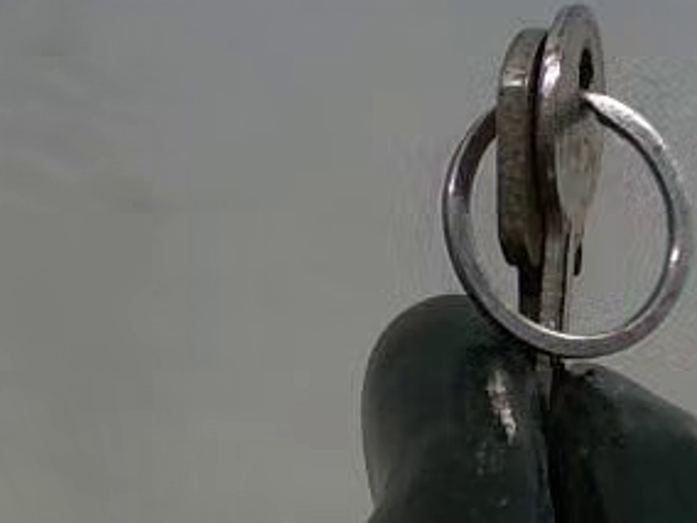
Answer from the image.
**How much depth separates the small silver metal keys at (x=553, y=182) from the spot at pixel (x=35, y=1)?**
My estimate is 33.1 centimetres.

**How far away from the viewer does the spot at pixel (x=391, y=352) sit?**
9.0 centimetres from the camera.

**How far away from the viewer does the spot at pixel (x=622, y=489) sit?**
It's roughly 6.6 centimetres from the lens.

